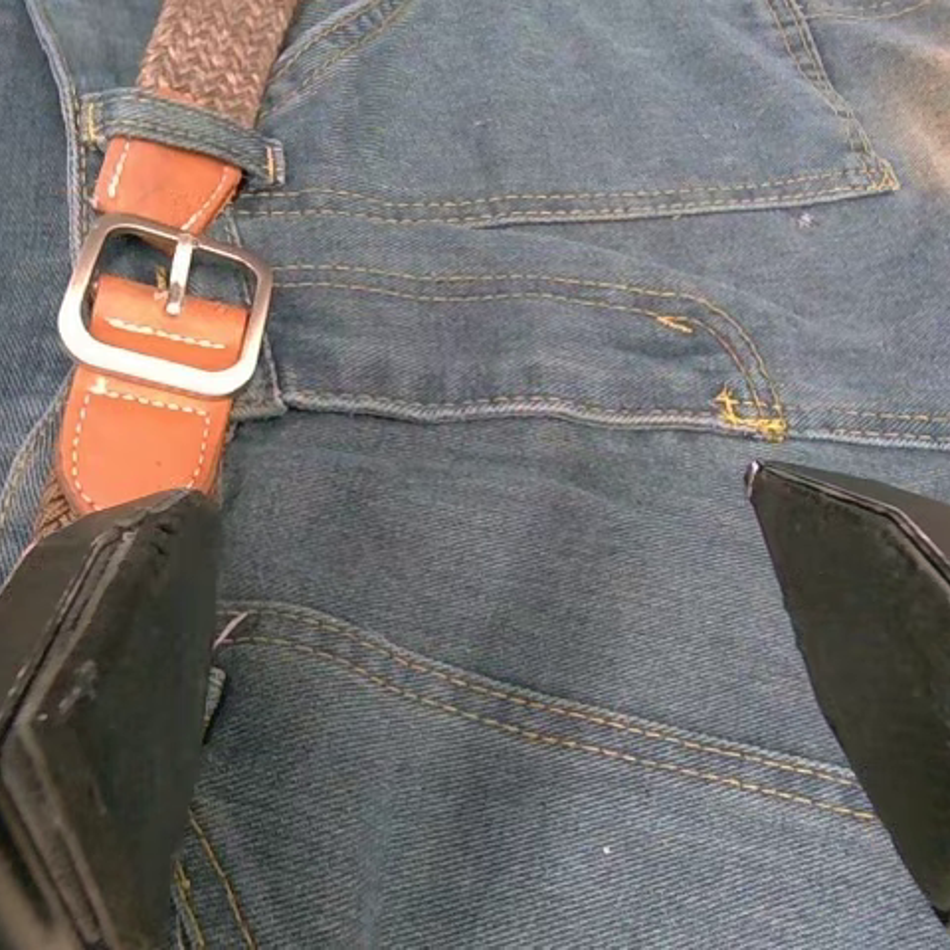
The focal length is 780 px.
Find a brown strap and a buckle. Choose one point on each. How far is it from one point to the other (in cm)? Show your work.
Brown strap: at (135, 440), depth: about 13.9 cm
Buckle: at (109, 357), depth: about 13.8 cm
Gap in the image plane: about 1.6 cm
Depth gap = 13.9 - 13.8 = 0.1 cm
Straight-line distance = sqrt(gap in the image plane^2 + depth gap^2) = sqrt(1.6^2 + 0.1^2) = 1.6 cm
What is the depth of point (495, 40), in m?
0.23
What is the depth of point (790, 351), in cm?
20.6
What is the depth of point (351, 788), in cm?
14.2
